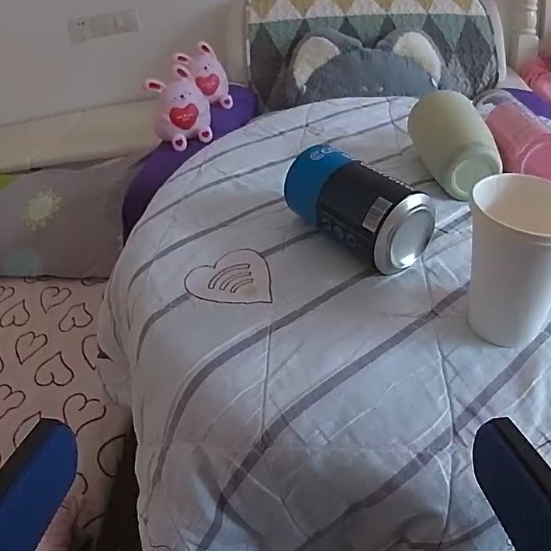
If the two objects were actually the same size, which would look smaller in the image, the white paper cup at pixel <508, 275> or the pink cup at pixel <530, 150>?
The pink cup.
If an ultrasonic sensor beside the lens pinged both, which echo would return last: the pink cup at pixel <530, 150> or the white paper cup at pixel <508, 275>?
The pink cup.
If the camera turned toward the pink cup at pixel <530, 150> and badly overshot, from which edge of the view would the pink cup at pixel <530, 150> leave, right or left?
Left.
